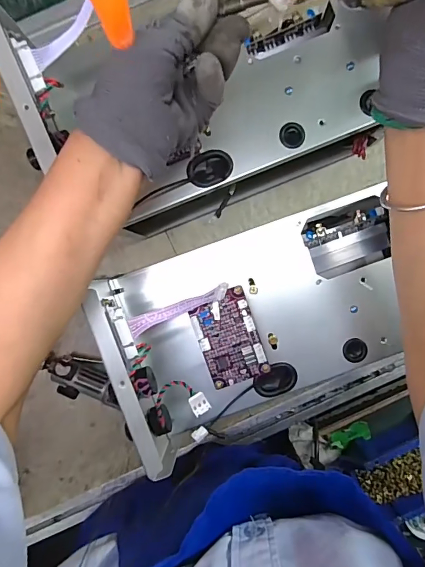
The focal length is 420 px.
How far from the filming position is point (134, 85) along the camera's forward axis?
272 mm

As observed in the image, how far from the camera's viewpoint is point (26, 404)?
636 mm

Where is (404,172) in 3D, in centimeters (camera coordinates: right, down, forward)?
(12.4, -7.1, 26.1)

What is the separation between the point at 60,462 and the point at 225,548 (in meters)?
0.46

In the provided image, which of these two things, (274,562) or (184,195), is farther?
(184,195)

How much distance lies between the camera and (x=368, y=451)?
1.800ft

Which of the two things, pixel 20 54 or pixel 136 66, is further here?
pixel 20 54

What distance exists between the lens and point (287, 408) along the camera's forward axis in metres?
0.62

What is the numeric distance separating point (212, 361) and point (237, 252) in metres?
0.12

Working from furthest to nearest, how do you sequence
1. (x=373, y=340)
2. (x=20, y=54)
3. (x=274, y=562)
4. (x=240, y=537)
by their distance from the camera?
(x=373, y=340), (x=20, y=54), (x=240, y=537), (x=274, y=562)

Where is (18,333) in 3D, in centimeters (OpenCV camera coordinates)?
(-12.4, 3.3, 28.1)

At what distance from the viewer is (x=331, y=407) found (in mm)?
613

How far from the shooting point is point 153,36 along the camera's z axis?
0.910 feet

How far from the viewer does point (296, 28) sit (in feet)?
1.62

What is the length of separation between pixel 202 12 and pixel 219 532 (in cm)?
34.6

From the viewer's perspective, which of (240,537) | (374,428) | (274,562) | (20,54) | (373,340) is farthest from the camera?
(374,428)

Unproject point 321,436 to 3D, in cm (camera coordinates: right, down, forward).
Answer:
(16.1, 22.4, 59.2)

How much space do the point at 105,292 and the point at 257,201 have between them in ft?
0.91

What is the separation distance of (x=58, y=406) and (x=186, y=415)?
0.27m

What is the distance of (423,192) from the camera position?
0.26m

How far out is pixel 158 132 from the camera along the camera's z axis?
0.931 feet

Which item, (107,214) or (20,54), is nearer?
(107,214)

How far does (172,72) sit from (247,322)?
0.760 feet
